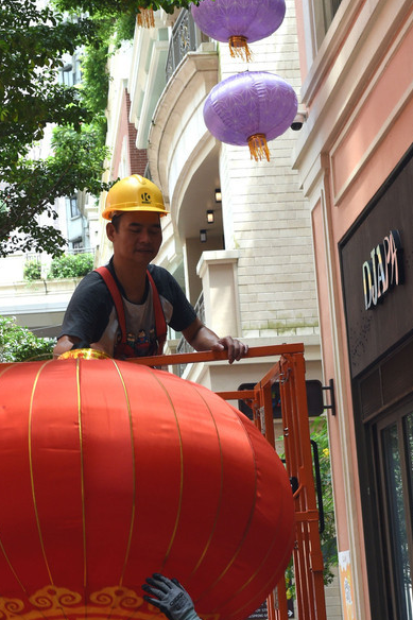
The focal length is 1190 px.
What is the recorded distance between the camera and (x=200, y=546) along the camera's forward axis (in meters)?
3.80

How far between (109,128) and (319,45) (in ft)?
116

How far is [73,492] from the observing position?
3587 mm

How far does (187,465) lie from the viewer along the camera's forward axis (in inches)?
147

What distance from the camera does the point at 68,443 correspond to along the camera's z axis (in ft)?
11.9

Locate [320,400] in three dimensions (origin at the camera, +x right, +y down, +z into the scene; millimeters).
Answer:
(1051, 842, 11049)

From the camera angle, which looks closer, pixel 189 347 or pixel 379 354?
pixel 379 354

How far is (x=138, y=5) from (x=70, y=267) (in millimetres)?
50662

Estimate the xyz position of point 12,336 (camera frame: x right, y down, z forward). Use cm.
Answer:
(-445, 60, 2698)

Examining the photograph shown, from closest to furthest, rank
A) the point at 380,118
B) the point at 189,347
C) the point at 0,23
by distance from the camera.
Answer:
the point at 380,118, the point at 0,23, the point at 189,347

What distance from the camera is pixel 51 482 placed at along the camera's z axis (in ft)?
11.8

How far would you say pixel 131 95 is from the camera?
3638cm

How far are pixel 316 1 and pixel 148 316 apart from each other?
888cm

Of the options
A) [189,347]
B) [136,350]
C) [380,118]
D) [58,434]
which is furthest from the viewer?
[189,347]

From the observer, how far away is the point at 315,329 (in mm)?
18641

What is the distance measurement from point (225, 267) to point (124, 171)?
71.8 ft

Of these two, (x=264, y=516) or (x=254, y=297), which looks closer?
(x=264, y=516)

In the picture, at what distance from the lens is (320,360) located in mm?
18737

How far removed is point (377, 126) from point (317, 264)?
3.29 m

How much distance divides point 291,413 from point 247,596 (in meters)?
1.57

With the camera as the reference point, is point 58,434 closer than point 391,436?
Yes

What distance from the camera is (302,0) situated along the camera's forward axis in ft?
47.1

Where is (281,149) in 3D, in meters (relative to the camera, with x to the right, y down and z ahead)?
(1.22, -2.61, 19.29)
